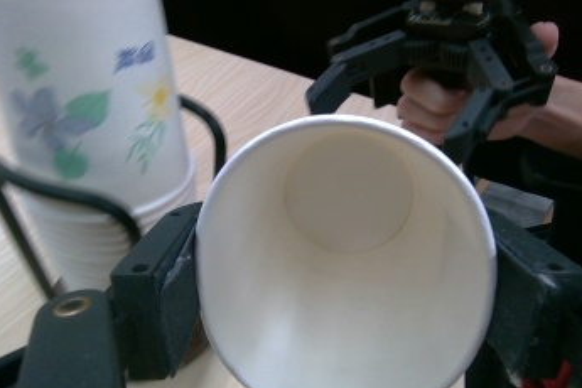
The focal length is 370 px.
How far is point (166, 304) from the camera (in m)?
0.070
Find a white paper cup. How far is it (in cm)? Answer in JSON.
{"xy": [346, 275], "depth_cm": 12.4}
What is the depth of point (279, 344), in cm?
9.5
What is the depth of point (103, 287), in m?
0.168
